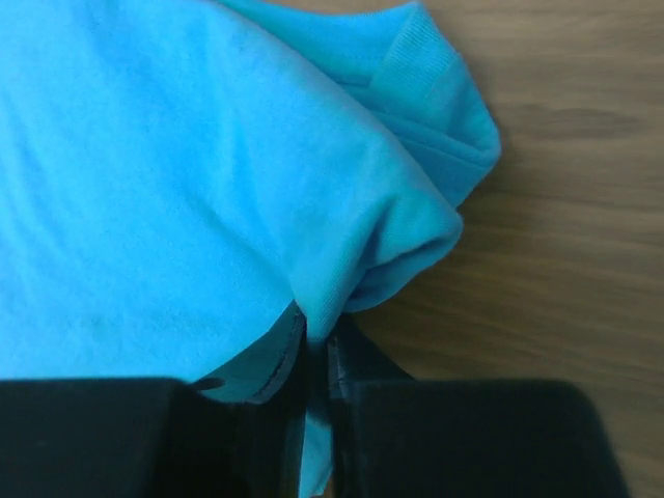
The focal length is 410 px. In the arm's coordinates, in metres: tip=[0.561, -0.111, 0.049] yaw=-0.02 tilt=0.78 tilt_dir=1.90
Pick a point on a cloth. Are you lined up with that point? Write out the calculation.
Cloth: pixel (211, 170)
Spot straight below the gripper: (328, 298)
Offset right in the image ≈ -0.045 m
Offset up in the image ≈ 0.049 m
Image right, in the arm's axes = (cos(yaw), sin(yaw)) = (cos(-0.02), sin(-0.02)) = (1.000, -0.020)
Image up, in the arm's axes = (-sin(yaw), cos(yaw)) = (0.020, 1.000)
Move = offset right × image right + offset up × image up = -0.045 × (1.000, -0.020) + 0.049 × (0.020, 1.000) = (-0.044, 0.050) m
Goal = tip + move = (0.561, -0.111) + (-0.044, 0.050) = (0.517, -0.061) m
Distance to move = √((-0.044)² + 0.050²) = 0.067 m
Lined up (within 0.02 m)? 0.067 ≥ 0.02, so no
